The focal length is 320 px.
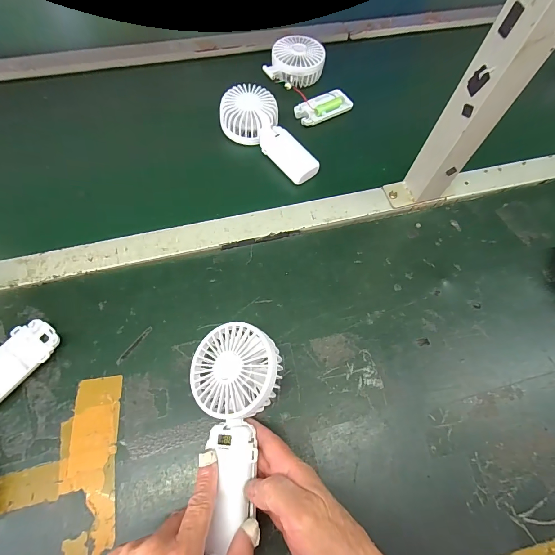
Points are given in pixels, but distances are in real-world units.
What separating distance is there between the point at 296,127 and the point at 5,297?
1.505ft

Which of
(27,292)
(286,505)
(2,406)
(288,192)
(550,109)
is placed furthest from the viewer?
(550,109)

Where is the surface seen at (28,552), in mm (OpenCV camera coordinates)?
(-216, 238, 276)

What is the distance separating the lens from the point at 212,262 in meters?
0.405

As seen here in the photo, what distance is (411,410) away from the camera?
1.105 ft

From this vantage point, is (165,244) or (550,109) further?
(550,109)

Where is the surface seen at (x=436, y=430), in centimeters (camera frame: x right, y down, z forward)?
(16.3, 15.8, 32.8)

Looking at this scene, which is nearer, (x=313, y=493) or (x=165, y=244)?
(x=313, y=493)

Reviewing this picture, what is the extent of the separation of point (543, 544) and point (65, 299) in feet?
1.777

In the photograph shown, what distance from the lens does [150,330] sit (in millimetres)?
365

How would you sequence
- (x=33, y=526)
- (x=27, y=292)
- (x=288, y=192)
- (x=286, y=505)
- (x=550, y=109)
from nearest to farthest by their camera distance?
(x=286, y=505) → (x=33, y=526) → (x=27, y=292) → (x=288, y=192) → (x=550, y=109)

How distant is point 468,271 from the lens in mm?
410

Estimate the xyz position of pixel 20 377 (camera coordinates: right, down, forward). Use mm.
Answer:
(-266, 103, 330)

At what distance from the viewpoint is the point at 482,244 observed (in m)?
0.428

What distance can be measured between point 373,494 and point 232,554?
0.468 ft

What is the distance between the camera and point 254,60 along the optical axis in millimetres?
540

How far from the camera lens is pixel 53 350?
34.0 cm

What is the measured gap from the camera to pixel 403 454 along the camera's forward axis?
318 millimetres

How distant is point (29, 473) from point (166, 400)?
13.3cm

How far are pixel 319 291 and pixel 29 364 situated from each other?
1.074 feet

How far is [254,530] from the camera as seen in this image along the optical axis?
0.246 m

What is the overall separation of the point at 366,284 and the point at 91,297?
334 millimetres

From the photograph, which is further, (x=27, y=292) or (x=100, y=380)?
(x=27, y=292)
